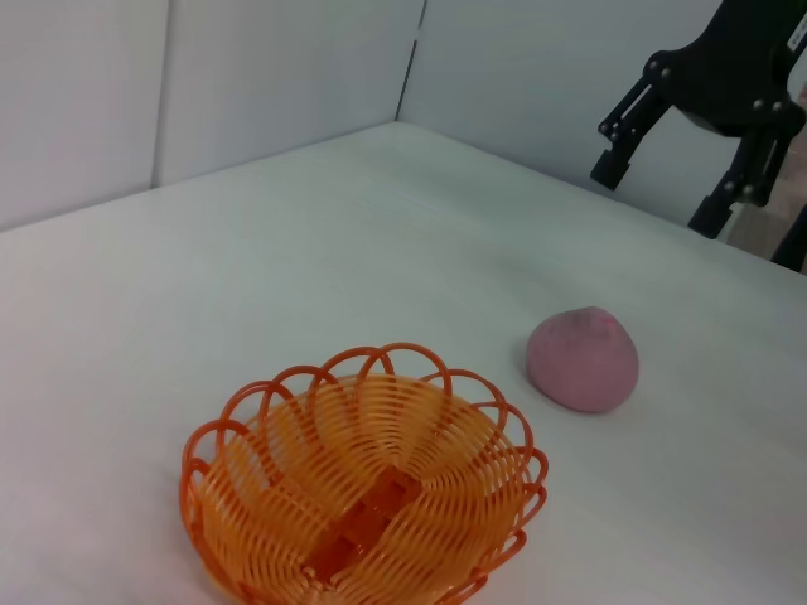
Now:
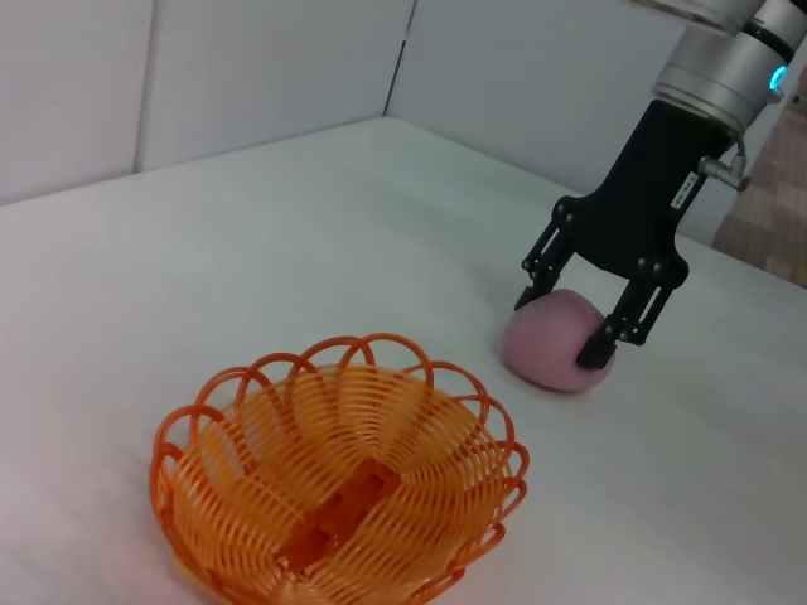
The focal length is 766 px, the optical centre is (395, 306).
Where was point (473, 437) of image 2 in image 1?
[492, 444]
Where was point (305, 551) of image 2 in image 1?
[331, 560]
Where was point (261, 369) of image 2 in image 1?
[283, 383]
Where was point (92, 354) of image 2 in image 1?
[118, 370]
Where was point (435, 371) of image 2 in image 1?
[453, 378]
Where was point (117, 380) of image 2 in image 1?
[143, 395]
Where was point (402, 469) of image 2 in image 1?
[423, 476]
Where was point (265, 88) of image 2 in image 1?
[278, 99]
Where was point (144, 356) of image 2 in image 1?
[168, 370]
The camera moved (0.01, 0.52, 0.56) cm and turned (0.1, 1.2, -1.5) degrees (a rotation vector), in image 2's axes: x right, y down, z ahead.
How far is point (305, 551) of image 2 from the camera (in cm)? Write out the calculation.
Same point in image 1: (331, 560)
Lens distortion: small
Corrected for the turn = (331, 560) rotated by (-0.1, -1.2, 1.5) degrees = (308, 560)
Disparity in y = 560 - 551 = 9 px, too small to triangulate
Depth by eye ≈ 28.9 cm
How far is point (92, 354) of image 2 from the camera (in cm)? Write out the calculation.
Same point in image 1: (118, 370)
Lens distortion: small
Corrected for the turn = (118, 370) rotated by (-0.1, -1.2, 1.5) degrees = (98, 364)
Disparity in y = 364 - 354 = 10 px
Pixels from centre = 364 - 306 = 58 px
Depth = (focal length * move down - pixels from centre * move ahead) / disparity = (766 * 0.52 - 58 * 0.56) / 10 = (398.32 - 32.48) / 10 = 365.84 / 10 = 36.6 cm
